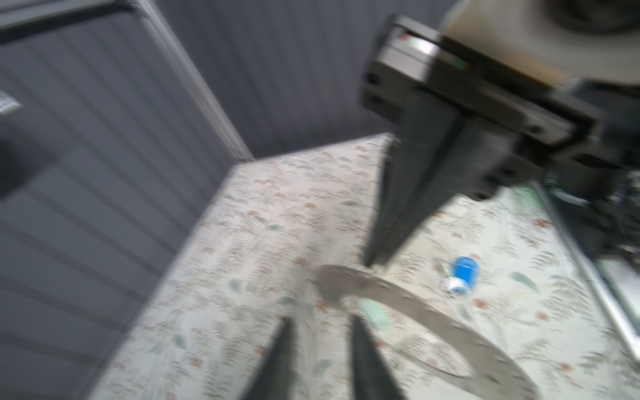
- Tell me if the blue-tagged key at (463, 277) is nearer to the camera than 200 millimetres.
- no
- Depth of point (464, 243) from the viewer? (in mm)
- 329 millimetres
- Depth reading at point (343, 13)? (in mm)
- 479 millimetres
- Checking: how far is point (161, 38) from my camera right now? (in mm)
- 570 millimetres
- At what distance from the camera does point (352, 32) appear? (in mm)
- 500 millimetres
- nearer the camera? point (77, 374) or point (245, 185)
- point (77, 374)
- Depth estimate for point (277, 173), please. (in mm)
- 631 millimetres
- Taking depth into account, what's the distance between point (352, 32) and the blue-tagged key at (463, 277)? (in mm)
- 502 millimetres
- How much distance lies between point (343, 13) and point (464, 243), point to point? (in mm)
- 486 millimetres
